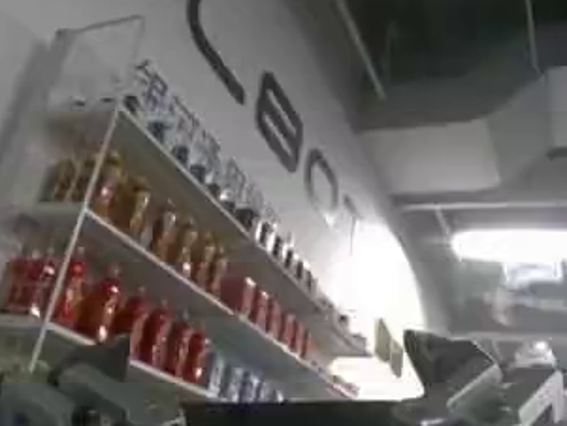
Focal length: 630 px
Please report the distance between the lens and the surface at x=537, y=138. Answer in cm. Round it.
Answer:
534 cm.
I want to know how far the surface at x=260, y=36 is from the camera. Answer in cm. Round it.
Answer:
351 cm.
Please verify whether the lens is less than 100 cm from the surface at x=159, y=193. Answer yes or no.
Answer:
No.
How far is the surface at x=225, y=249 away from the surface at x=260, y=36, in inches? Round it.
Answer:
59 in.
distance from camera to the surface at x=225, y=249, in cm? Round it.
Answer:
254 cm.
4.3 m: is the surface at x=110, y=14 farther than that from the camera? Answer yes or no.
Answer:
No.
